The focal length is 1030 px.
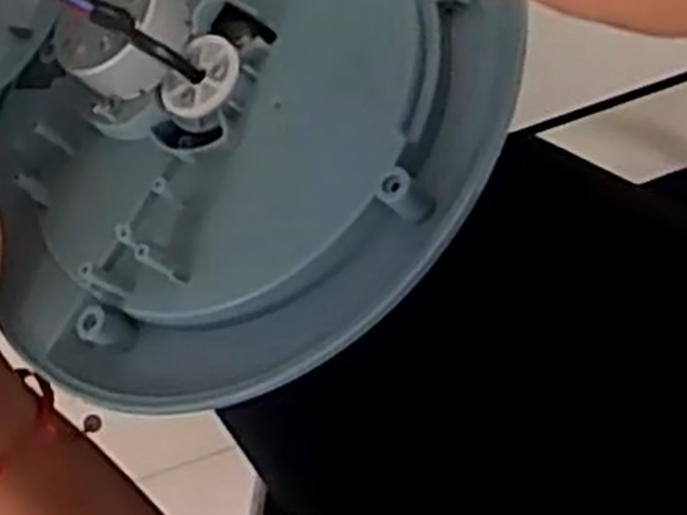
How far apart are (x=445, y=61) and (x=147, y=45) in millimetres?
108

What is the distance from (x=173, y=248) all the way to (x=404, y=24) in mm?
114

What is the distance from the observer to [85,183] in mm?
405

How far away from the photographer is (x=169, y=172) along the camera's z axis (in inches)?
15.06

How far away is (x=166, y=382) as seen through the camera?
367 millimetres

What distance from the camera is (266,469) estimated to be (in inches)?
24.91

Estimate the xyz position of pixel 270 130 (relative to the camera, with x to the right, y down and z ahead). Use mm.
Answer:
(-26, -46, 368)

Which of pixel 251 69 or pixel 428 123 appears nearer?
pixel 428 123

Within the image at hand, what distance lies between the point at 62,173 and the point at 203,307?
9.3 cm

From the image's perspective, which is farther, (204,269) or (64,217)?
(64,217)

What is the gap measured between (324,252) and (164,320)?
70 millimetres

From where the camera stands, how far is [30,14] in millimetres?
436

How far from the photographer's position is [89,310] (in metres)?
0.372

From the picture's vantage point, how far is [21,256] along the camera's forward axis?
40.5cm

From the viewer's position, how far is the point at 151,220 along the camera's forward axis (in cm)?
37.6

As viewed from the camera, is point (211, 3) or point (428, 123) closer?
point (428, 123)

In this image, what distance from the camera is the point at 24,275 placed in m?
0.401

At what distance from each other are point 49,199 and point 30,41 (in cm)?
7.6

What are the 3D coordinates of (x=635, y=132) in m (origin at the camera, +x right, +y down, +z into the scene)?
(0.319, -0.136, 1.127)

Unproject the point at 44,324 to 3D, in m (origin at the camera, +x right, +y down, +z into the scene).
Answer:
(-0.112, 0.025, 0.388)

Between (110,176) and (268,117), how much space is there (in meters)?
0.075
